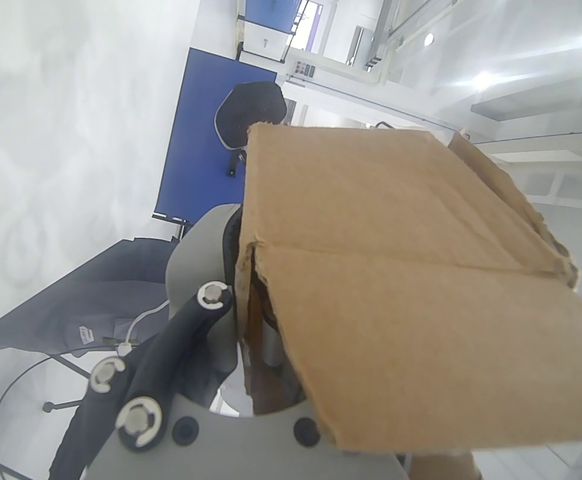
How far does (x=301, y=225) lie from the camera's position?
9.8cm

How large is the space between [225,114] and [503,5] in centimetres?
618.9

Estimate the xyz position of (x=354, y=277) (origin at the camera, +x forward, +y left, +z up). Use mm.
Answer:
(88, -18, -11)

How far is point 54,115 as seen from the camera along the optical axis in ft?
0.635

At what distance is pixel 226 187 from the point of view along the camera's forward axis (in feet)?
2.271

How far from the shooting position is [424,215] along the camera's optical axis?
112 mm

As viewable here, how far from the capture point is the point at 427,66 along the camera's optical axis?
18.722 feet

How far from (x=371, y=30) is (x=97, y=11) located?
24.155 feet

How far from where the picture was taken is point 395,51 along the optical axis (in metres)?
5.684

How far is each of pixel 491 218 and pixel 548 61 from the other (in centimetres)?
570.0

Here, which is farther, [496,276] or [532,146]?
[532,146]

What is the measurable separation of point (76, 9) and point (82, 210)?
0.184 m

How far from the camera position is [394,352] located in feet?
0.246

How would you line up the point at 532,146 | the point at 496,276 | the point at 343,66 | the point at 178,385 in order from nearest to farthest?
the point at 178,385 → the point at 496,276 → the point at 532,146 → the point at 343,66

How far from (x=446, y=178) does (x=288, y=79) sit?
247.13 inches

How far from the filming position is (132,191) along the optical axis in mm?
417

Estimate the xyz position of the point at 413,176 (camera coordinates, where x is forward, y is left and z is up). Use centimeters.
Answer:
(12.8, -5.1, 2.7)

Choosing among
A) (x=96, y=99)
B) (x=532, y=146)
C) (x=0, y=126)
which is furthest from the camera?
(x=532, y=146)

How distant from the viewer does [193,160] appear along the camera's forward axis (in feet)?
2.086

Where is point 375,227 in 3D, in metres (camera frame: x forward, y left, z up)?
(0.103, -0.029, 0.004)

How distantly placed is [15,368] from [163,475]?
70.64 inches

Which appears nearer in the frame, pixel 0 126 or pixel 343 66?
pixel 0 126

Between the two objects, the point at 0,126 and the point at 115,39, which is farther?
the point at 115,39
